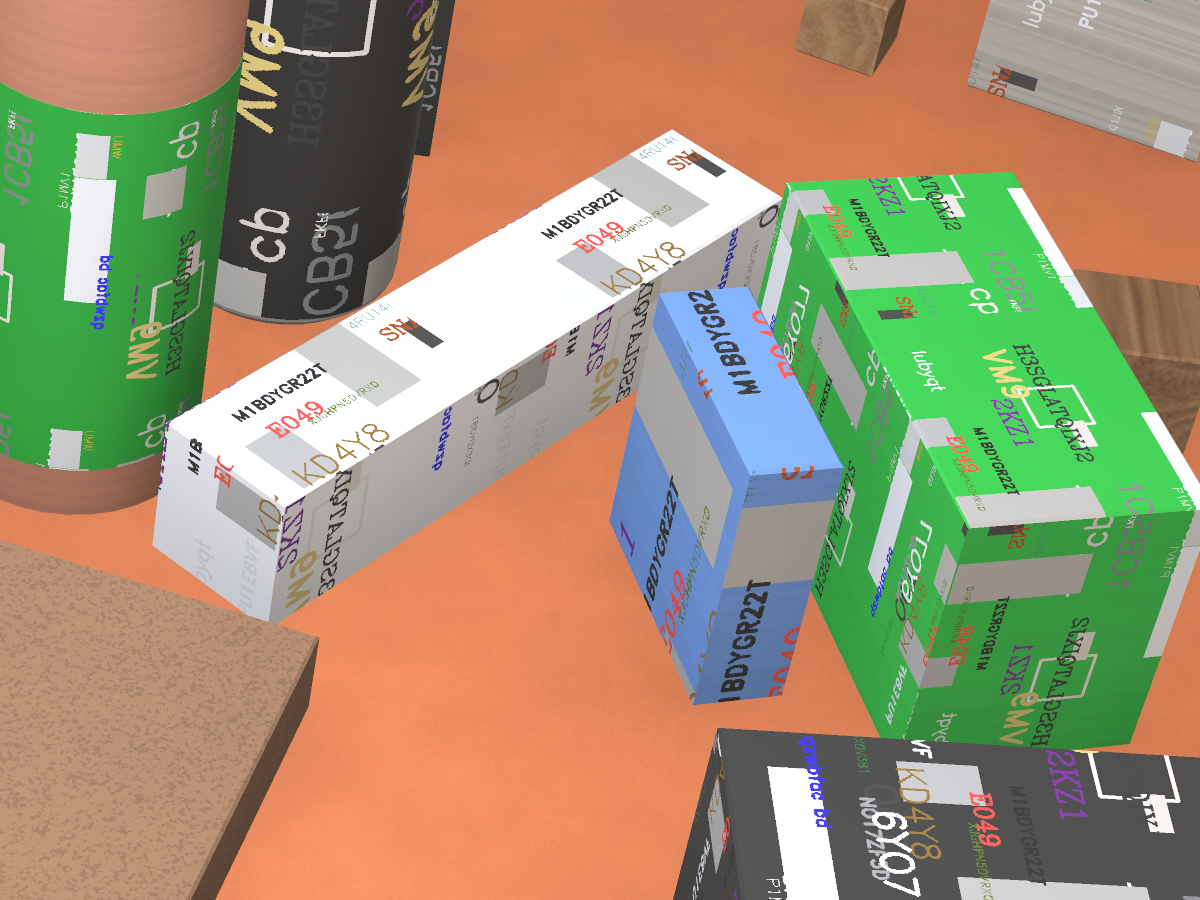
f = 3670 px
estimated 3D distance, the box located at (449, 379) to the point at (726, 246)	0.109 meters.
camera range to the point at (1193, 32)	1.103 meters.
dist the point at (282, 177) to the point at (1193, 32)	0.303 meters.
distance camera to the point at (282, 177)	0.960 meters.
